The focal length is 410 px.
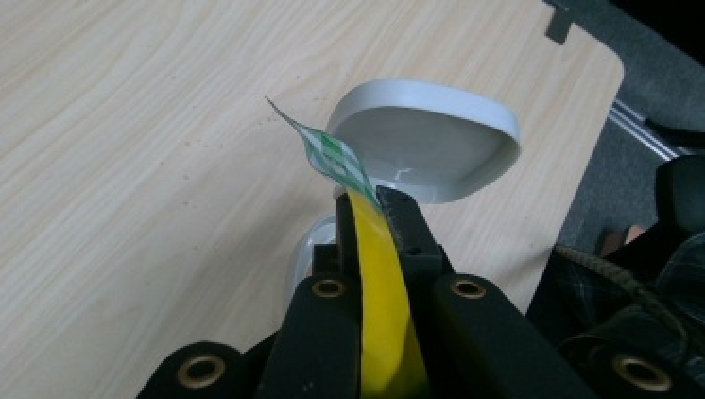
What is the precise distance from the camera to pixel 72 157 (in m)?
0.271

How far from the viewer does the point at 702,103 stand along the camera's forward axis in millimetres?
1364

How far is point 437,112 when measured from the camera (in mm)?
137

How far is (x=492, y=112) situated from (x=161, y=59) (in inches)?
10.47

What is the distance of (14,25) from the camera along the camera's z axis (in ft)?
0.941

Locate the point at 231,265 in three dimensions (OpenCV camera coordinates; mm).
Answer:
(-83, 45, 277)

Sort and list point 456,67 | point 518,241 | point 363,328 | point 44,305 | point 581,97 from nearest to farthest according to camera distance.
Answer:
point 363,328 → point 44,305 → point 518,241 → point 456,67 → point 581,97

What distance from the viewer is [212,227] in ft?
0.923

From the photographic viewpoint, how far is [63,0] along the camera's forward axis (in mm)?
301

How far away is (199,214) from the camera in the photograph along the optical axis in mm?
282

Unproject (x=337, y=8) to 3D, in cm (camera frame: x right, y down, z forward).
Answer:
(-1.4, -17.0, 36.2)

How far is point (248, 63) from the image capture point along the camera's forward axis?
325mm

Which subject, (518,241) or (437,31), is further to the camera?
(437,31)

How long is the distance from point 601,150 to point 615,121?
0.394 ft

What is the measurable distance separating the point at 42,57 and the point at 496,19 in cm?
39.1

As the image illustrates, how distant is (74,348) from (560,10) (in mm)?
513

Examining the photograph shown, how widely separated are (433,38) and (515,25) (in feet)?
0.307

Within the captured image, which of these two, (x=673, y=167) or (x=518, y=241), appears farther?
(x=673, y=167)

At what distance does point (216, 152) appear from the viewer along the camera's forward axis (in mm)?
297

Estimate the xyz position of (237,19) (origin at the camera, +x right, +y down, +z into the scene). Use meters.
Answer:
(-0.096, -0.149, 0.334)

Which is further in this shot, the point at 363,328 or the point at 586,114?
the point at 586,114

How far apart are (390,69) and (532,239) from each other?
0.186m

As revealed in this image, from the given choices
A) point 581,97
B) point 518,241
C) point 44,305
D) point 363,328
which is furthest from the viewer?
point 581,97
